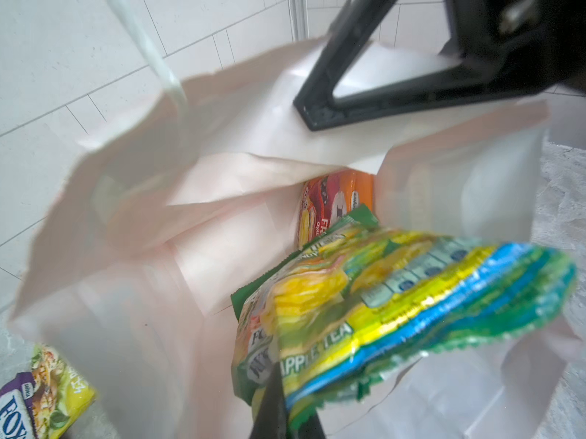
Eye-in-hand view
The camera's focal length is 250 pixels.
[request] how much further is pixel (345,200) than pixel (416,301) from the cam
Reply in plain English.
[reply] About 12.2 centimeters.
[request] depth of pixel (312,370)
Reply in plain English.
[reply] Depth: 7.4 centimeters.
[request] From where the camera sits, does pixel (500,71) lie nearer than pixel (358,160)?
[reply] yes
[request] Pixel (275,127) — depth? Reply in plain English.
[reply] The depth is 11.0 centimeters.
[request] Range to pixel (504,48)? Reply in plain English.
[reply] About 8.4 centimeters from the camera.
